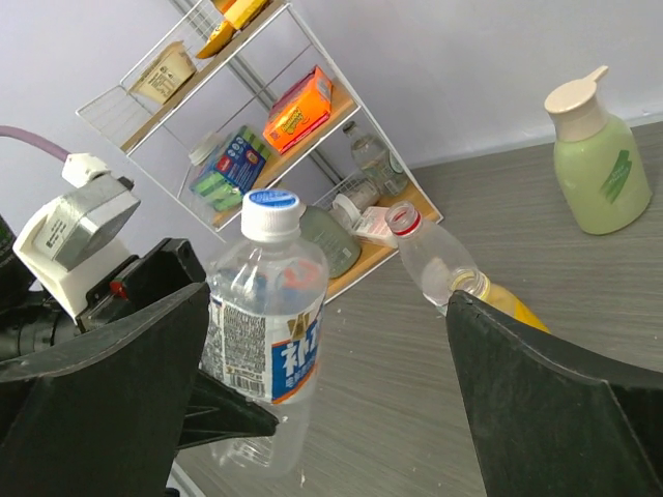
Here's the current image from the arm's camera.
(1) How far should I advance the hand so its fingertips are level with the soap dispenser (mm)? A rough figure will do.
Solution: 252mm
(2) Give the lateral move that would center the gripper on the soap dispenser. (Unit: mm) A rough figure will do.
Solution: Right: 281mm
